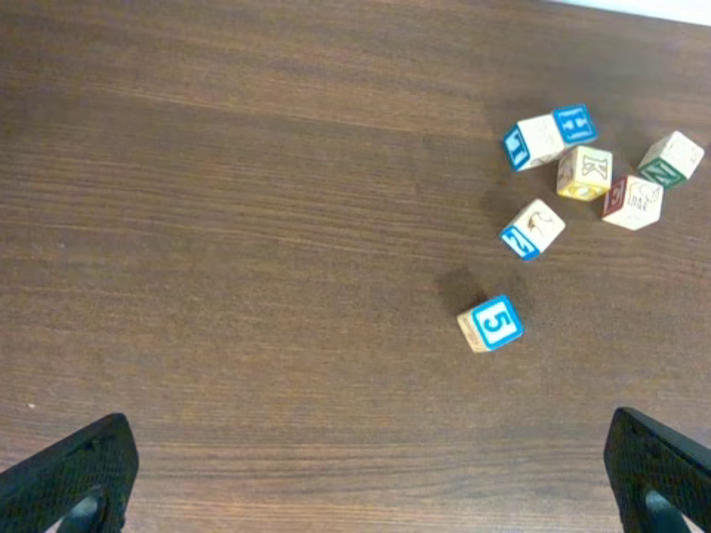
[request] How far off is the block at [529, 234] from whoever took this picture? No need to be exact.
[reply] around 35 cm
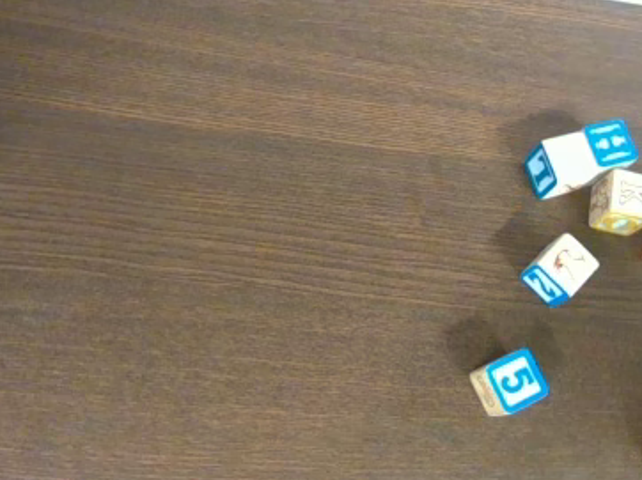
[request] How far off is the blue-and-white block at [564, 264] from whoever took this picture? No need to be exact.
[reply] around 35 cm
